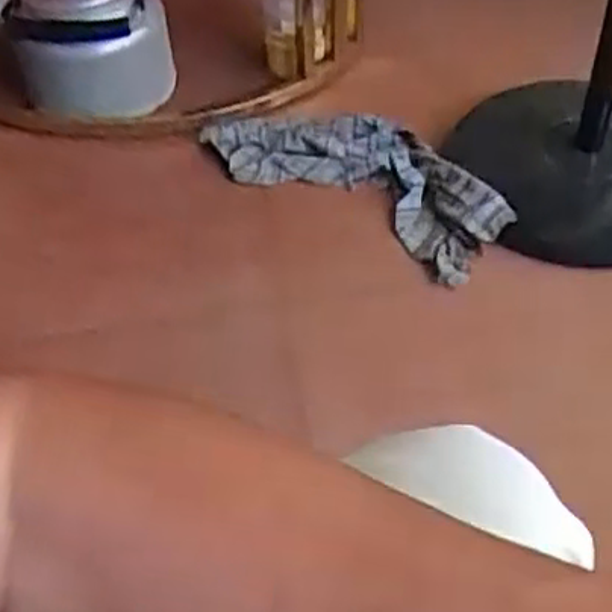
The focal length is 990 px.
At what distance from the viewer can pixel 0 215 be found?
1.39m

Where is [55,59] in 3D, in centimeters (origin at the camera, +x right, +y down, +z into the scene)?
(-31.7, -31.4, 129.0)

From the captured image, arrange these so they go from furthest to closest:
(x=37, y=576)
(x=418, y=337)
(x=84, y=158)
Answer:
(x=84, y=158) > (x=418, y=337) > (x=37, y=576)

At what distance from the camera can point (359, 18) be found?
4.743 ft

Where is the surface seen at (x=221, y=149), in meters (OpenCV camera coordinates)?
(-0.108, -0.204, 1.298)

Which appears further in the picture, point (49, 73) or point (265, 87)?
point (265, 87)

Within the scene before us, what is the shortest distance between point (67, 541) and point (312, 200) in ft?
3.25

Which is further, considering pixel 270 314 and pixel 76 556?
pixel 270 314

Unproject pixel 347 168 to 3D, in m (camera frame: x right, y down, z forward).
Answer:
(0.054, -0.177, 1.279)

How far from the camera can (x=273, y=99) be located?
1.38m

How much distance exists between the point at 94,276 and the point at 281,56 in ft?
1.31

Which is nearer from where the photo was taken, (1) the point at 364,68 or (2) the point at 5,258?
(2) the point at 5,258

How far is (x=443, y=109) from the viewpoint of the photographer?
157.4 centimetres

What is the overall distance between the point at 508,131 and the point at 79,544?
110.5 cm

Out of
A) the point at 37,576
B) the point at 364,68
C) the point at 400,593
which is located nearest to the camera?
the point at 400,593

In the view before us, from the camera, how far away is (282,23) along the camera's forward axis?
135.8cm

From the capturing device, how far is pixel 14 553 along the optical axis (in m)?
0.31

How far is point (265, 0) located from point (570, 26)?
0.43 metres

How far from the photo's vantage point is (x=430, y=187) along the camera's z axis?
1244 mm

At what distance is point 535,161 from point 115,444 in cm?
110.0

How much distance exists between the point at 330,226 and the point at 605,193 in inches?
14.80

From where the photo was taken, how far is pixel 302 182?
127.4 centimetres

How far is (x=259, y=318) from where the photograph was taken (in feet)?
4.12
